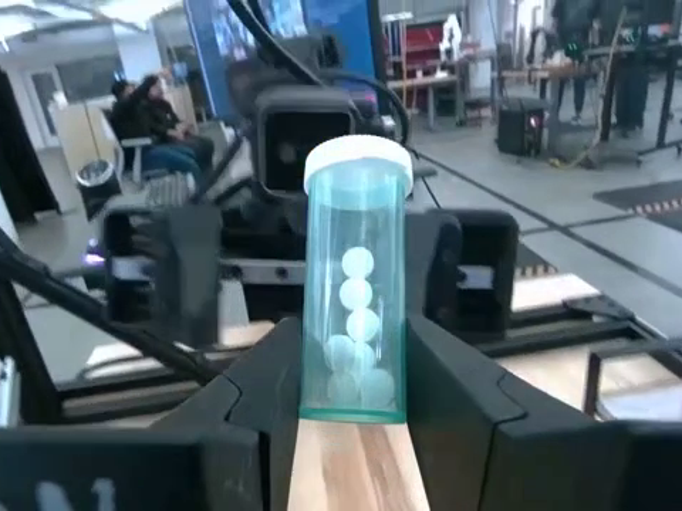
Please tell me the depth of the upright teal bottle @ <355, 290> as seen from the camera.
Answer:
0.09 meters
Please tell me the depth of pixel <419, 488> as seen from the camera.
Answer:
0.42 meters
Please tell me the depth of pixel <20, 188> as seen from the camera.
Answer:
3.70 meters
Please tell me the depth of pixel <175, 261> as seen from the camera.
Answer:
0.18 meters
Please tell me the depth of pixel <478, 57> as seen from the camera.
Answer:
4.97 meters
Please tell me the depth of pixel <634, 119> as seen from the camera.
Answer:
4.43 meters
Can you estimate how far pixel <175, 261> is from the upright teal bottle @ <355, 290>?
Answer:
0.11 meters
